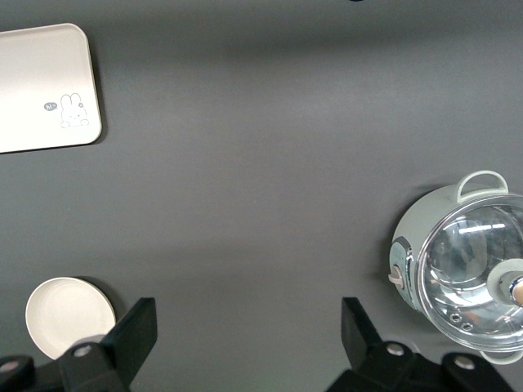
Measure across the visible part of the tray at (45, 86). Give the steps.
True size ≈ 22.4 cm
Opposite edges: (39, 27), (52, 147)
Size in the image = √((52 − 39)² + (147 − 27)²) = 121 px
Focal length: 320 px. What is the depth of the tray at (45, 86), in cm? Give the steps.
Distance from the camera = focal length × true size / size in the image = 320 × 22.4 / 121 = 59.2 cm
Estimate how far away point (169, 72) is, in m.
0.59
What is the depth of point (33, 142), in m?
0.63
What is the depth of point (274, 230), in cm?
61.8
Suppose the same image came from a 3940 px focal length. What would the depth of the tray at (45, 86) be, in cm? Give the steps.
Distance from the camera = focal length × true size / size in the image = 3940 × 22.4 / 121 = 729.4 cm
